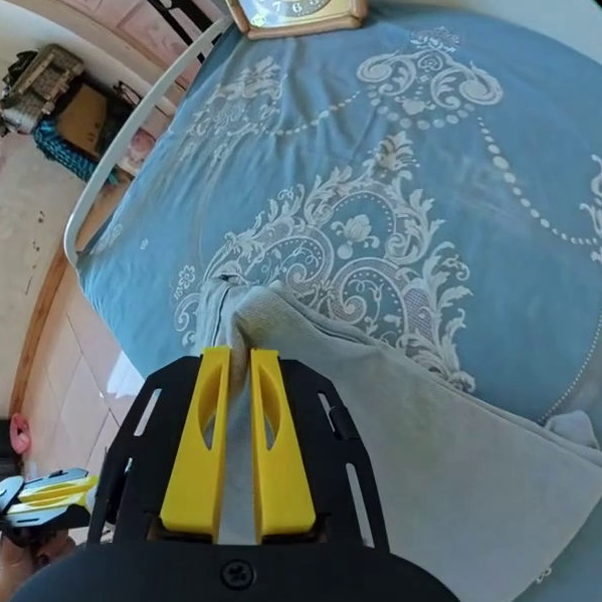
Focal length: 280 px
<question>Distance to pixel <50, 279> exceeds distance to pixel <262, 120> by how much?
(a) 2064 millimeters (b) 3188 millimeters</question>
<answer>a</answer>
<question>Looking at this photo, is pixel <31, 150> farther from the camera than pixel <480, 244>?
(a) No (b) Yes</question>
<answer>b</answer>
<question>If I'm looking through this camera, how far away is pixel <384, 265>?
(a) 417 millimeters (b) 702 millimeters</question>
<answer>a</answer>
